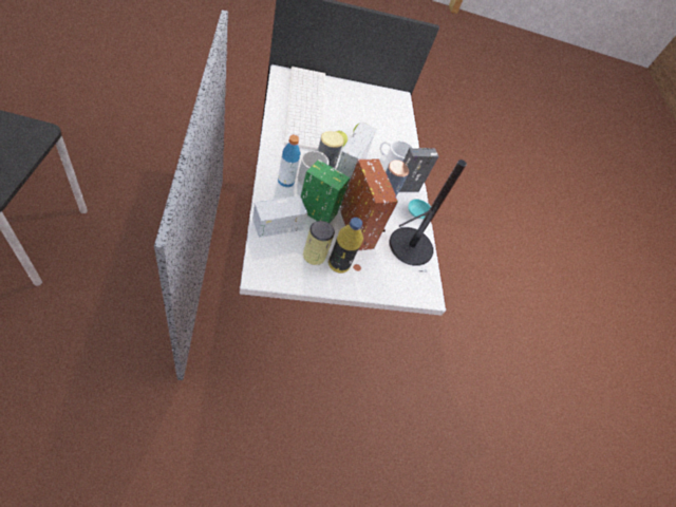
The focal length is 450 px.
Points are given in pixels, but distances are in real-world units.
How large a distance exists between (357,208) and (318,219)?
138 mm

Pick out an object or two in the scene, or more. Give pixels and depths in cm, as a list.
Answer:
- box (418, 168): 139.7 cm
- bottle (289, 162): 129.2 cm

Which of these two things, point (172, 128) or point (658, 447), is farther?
point (172, 128)

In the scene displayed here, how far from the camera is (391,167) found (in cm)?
135.5

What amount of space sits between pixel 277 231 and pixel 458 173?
0.511 m

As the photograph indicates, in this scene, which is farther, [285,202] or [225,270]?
[225,270]

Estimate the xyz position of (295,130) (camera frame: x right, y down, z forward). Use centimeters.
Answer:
(-14.5, -41.6, 151.5)

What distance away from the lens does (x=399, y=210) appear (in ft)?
4.695

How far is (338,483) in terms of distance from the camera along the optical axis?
1.579 m

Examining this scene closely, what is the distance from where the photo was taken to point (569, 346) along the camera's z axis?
215.2 centimetres

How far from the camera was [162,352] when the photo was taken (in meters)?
1.700

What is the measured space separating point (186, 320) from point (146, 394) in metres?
0.331

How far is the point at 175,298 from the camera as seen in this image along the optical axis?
1238 millimetres

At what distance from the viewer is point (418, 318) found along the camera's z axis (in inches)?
80.68

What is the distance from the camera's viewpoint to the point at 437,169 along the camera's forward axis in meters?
2.685

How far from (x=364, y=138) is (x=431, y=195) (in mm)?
1340

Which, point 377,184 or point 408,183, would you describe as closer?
point 377,184

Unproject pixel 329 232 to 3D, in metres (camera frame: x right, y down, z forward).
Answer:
(-0.023, -0.053, 1.155)
